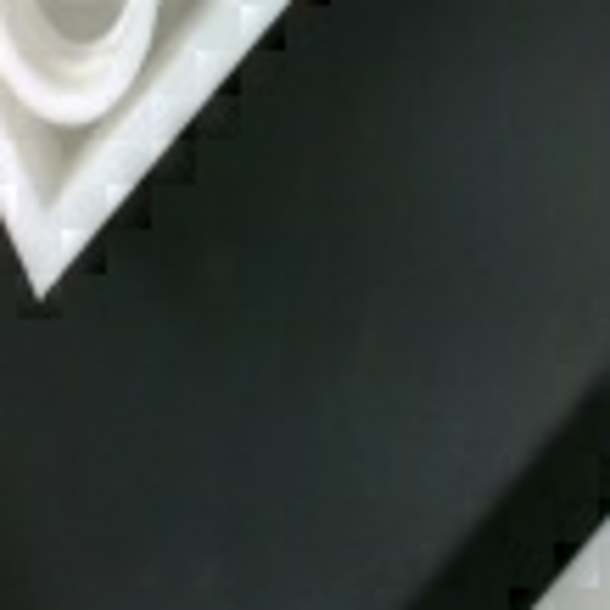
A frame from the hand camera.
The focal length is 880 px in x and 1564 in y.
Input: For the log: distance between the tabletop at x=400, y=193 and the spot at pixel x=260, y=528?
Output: The tabletop at x=400, y=193 and the spot at pixel x=260, y=528 are 5.4 centimetres apart.
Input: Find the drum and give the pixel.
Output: This photo doesn't show any drum.
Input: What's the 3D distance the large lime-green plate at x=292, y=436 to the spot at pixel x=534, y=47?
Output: I don't see the large lime-green plate anywhere in the frame.
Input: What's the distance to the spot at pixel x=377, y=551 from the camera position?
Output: In camera coordinates, the spot at pixel x=377, y=551 has a depth of 20.8 centimetres.
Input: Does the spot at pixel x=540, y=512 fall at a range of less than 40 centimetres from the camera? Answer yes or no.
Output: Yes
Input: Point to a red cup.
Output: This image doesn't seem to have a red cup in it.
